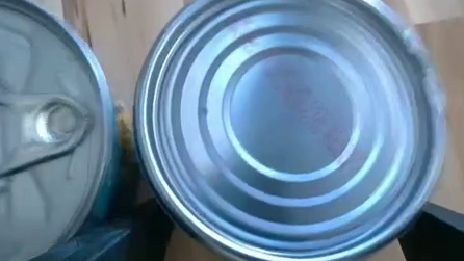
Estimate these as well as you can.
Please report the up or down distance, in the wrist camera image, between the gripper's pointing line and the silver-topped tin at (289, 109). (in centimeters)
3.5 up

